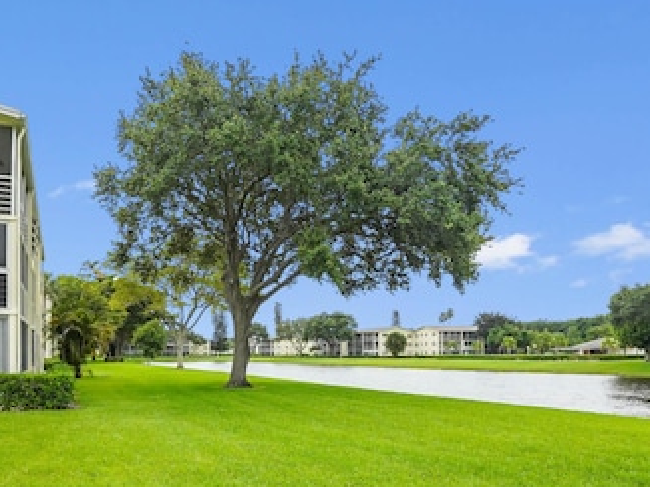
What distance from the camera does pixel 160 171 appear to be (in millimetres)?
24460

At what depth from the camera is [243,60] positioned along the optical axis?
2633 centimetres

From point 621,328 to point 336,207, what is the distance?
6368 centimetres

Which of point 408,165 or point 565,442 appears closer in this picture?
point 565,442

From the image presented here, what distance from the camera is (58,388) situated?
16.8m

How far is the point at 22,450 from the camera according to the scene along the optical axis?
1069cm

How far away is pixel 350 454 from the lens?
11.1 metres

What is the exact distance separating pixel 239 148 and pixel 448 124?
775 centimetres

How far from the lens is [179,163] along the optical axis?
79.1 feet

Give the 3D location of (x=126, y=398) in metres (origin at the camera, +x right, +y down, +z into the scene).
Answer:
(-5.72, 4.45, 20.99)

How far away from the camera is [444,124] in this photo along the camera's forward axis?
88.1ft

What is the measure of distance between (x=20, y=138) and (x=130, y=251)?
430 inches

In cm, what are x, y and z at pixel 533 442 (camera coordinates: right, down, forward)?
(345, 331, 1291)

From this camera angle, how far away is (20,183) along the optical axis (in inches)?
808

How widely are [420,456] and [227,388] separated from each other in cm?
1666

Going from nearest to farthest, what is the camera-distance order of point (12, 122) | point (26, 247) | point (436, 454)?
point (436, 454)
point (12, 122)
point (26, 247)

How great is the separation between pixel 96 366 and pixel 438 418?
38599mm

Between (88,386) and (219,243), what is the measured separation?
7604mm

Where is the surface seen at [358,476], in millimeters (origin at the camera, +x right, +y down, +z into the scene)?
(394, 2851, 9276)

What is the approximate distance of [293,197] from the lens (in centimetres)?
2605

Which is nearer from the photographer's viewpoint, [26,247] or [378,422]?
[378,422]

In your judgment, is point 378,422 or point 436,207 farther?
point 436,207

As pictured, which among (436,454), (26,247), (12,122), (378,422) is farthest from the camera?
(26,247)
